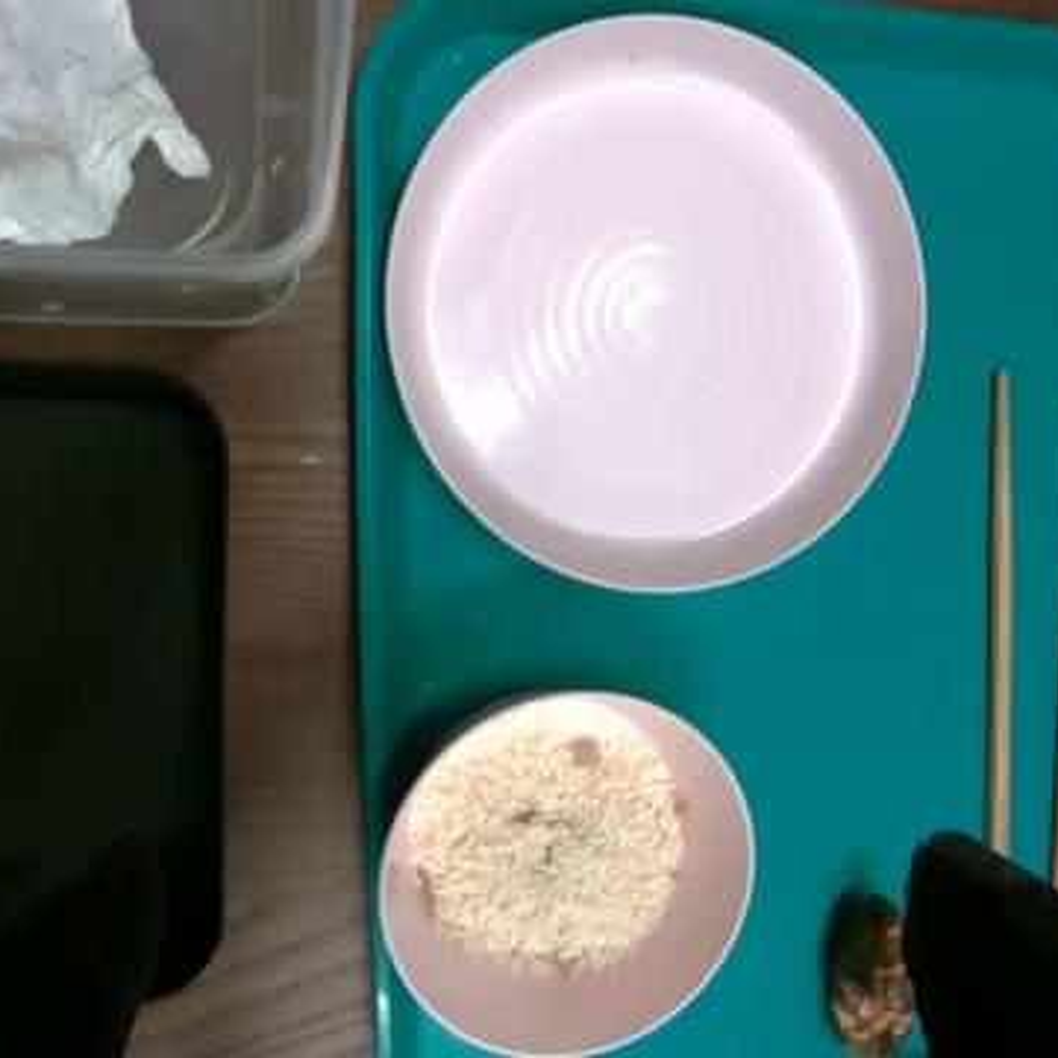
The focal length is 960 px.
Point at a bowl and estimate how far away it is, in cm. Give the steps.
Pixel: (512, 1012)
Edges: (383, 872), (753, 872)
Apparent size = 753 - 383 = 370 px
Actual size ≈ 12.2 cm
Depth = focal length · actual size / apparent size = 960 · 12.2 / 370 = 31.7 cm
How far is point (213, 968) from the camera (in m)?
0.322
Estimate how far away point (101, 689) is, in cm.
30.2
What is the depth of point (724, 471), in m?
0.338
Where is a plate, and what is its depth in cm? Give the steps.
Pixel: (656, 289)
Edges: (386, 302), (924, 302)
Apparent size = 924 - 386 = 538 px
Actual size ≈ 18.5 cm
Depth = focal length · actual size / apparent size = 960 · 18.5 / 538 = 33.0 cm
